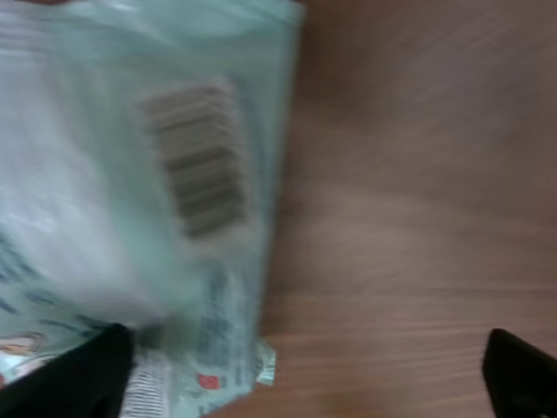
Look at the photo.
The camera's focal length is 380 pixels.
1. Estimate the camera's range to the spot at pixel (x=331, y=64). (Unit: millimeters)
91 millimeters
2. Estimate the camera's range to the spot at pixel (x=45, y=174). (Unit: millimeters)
82 millimeters
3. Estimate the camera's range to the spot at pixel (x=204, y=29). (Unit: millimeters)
80 millimeters
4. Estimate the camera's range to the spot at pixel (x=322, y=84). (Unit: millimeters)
93 millimeters
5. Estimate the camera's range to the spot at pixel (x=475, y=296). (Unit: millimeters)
168 millimeters
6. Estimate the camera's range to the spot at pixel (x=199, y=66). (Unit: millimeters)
83 millimeters
